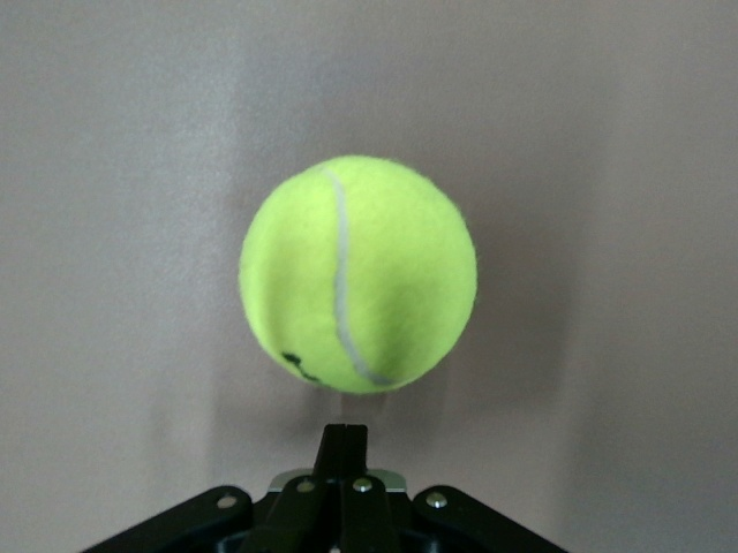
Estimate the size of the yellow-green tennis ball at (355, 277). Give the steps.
Physical size ≈ 6.3 cm
Endpoints: (305, 379), (410, 169)
Apparent size = √((410 - 305)² + (379 - 169)²) = 235 px
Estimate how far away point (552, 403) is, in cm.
17.3
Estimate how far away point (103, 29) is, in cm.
13.8
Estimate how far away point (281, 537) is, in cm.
9.0
